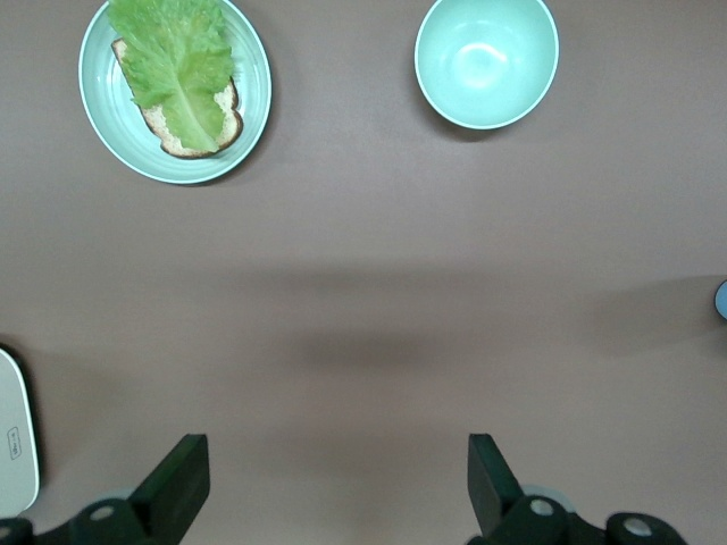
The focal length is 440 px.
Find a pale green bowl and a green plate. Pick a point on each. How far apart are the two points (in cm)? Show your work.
Pale green bowl: pixel (485, 59), depth ≈ 44.9 cm
Green plate: pixel (255, 69), depth ≈ 46.1 cm
Gap in the image plane ≈ 24.0 cm
Depth gap = 46.1 − 44.9 = 1.2 cm
Total distance = √(gap in the image plane² + depth gap²) = √(24.0² + 1.2²) = 24.0 cm
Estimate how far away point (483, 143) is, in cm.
47.8
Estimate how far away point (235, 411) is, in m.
0.55
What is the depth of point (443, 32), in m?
0.43
